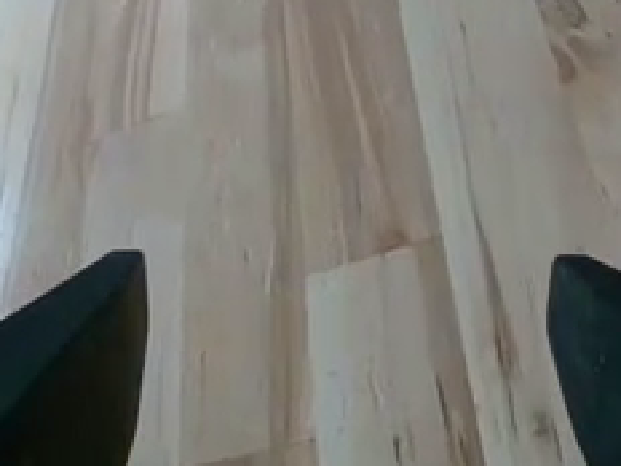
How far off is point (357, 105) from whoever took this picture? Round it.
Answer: Approximately 29 cm.
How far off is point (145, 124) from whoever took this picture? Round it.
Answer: Approximately 33 cm.
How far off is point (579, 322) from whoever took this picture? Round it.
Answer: Approximately 10 cm.
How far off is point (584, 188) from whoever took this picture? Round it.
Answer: Approximately 24 cm.
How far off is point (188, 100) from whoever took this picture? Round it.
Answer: Approximately 33 cm.
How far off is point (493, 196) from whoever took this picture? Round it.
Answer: Approximately 25 cm.
